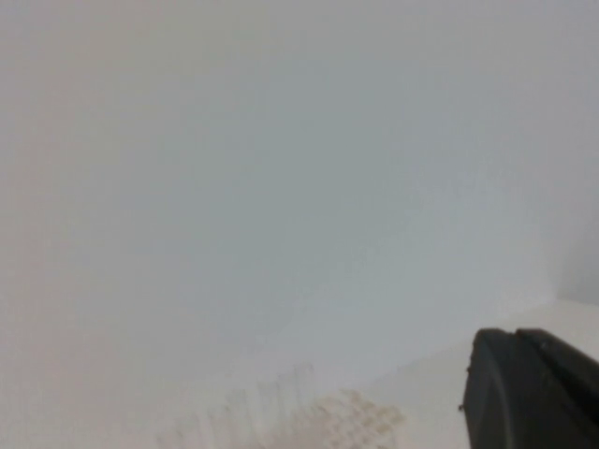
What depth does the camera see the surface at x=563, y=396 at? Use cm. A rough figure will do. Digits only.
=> 9
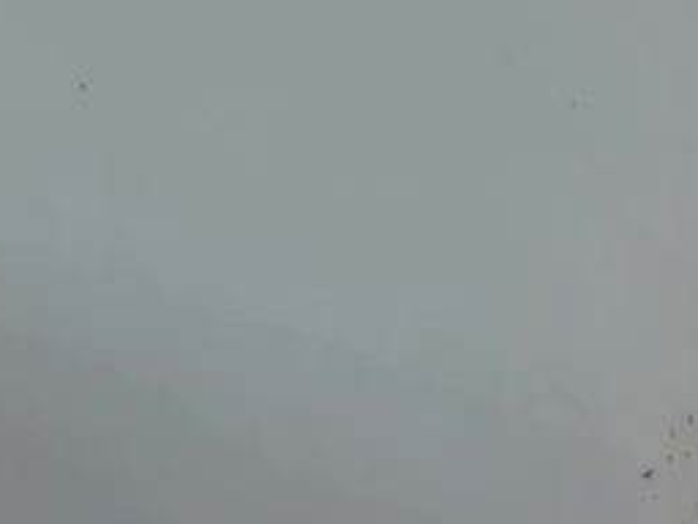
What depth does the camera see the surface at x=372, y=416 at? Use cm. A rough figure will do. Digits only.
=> 32
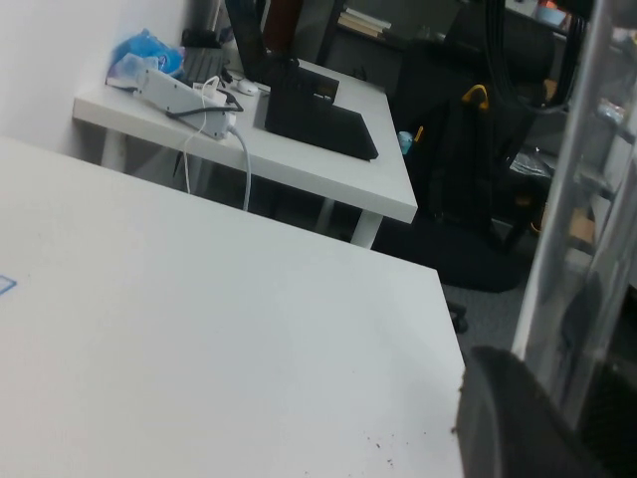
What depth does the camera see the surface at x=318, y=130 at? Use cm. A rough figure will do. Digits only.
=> 80
